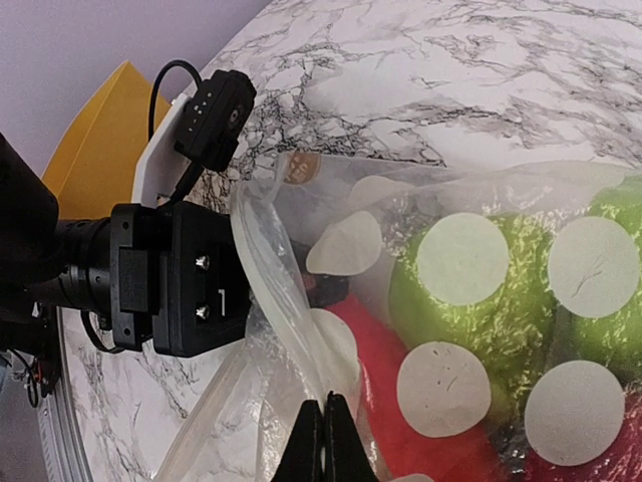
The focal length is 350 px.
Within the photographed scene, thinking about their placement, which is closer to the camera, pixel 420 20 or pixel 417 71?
pixel 417 71

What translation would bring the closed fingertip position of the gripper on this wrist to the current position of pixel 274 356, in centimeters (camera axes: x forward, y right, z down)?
(11.0, -2.5, 2.1)

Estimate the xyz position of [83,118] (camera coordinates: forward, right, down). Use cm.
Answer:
(47.5, -39.0, -20.3)

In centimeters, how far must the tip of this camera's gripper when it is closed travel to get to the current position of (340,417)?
1.6

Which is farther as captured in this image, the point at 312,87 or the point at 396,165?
the point at 312,87

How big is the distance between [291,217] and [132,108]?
0.934 ft

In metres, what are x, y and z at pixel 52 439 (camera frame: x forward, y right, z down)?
(0.318, -0.351, 0.270)

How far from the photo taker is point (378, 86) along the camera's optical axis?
266 millimetres

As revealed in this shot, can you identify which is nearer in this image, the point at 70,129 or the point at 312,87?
the point at 312,87

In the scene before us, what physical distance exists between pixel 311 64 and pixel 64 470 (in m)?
0.56

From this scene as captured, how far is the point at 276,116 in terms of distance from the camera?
12.76 inches

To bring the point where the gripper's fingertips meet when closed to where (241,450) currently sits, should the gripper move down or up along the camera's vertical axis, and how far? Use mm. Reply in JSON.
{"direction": "down", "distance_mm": 82}

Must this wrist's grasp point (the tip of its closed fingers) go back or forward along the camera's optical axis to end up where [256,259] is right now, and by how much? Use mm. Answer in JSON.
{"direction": "forward", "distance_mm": 48}

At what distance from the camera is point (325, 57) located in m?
0.33

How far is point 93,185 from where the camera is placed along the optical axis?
0.964ft

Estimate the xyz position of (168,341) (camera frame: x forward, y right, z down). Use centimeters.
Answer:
(13.5, -6.2, 4.4)

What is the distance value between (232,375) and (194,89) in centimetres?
45.8

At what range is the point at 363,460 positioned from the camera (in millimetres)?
63

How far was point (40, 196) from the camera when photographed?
135 millimetres

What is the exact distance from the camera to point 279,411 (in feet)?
0.61

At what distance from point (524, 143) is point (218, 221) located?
0.18 meters

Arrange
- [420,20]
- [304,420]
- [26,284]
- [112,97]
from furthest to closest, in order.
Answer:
[112,97]
[420,20]
[26,284]
[304,420]

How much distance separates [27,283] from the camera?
147 millimetres

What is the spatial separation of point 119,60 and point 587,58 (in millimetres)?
661

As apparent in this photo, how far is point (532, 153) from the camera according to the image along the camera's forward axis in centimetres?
17.2

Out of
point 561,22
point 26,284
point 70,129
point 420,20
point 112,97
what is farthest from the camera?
point 70,129

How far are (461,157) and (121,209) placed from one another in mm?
190
